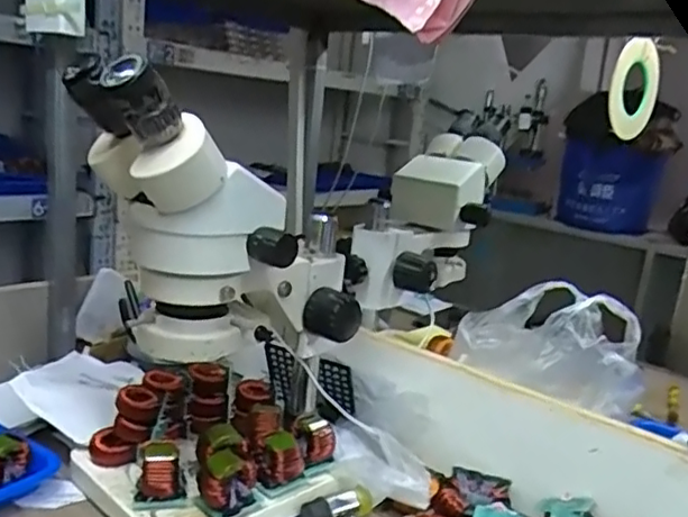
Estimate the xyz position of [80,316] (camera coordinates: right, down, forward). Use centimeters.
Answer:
(-35.7, 7.8, 90.2)

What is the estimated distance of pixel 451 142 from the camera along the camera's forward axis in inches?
39.79

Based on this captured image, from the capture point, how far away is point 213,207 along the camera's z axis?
0.544 metres

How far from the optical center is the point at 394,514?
0.669 m

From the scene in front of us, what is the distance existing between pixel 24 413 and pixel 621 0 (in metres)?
0.967

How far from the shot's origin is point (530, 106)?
232.7cm

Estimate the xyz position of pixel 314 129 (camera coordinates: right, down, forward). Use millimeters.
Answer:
(-51, -226, 1169)

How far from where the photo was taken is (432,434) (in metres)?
0.762

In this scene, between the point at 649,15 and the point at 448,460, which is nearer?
the point at 448,460

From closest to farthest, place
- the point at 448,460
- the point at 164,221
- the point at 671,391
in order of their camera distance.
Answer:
the point at 164,221, the point at 448,460, the point at 671,391

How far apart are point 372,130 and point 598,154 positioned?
82.0 cm

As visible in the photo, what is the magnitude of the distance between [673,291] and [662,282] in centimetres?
5.7

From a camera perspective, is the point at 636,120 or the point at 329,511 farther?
the point at 636,120

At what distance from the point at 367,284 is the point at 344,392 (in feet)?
0.481

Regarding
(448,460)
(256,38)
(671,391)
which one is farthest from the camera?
(256,38)

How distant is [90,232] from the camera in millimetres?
1606

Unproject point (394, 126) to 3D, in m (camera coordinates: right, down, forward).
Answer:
(0.192, -0.502, 2.533)

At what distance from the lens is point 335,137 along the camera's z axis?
105.19 inches

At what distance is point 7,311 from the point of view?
83.2 centimetres

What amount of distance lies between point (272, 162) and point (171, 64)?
66.1 centimetres

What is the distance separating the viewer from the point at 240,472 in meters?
0.594

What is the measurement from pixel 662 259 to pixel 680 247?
0.083 m

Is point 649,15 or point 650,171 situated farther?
point 650,171
